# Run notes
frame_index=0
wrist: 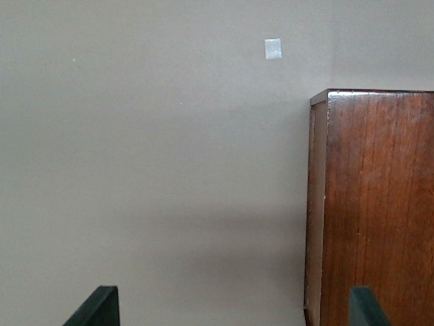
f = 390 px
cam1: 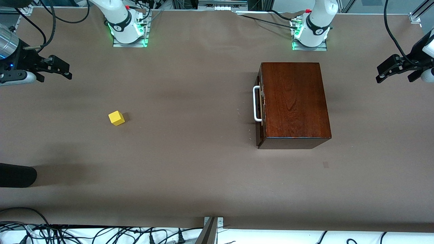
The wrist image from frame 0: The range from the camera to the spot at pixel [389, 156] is 38.5 cm.
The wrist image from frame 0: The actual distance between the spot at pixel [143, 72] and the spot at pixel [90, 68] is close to 8.6 cm.
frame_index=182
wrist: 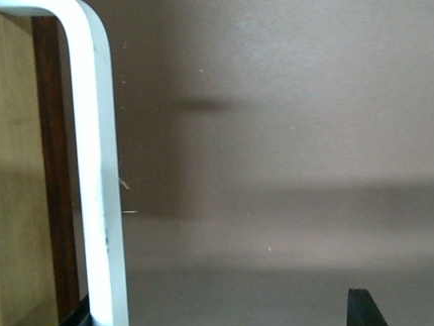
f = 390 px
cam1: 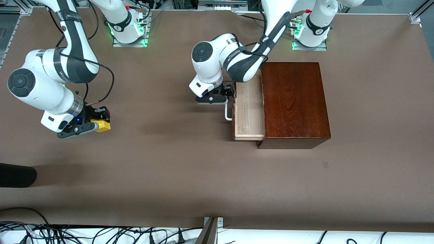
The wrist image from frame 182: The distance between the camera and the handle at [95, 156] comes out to 11.8 cm.
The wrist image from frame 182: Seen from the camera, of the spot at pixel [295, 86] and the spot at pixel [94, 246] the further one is the spot at pixel [295, 86].
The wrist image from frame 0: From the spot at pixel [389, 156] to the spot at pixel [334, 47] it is 26.1 cm.
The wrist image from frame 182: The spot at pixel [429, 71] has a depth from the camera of 22.9 cm.
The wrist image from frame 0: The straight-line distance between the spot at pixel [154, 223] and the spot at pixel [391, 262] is 38.0 cm.
